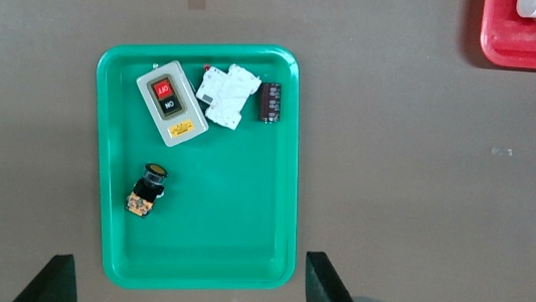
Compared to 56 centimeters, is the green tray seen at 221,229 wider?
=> Nope
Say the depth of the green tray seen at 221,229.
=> 55.4 centimeters
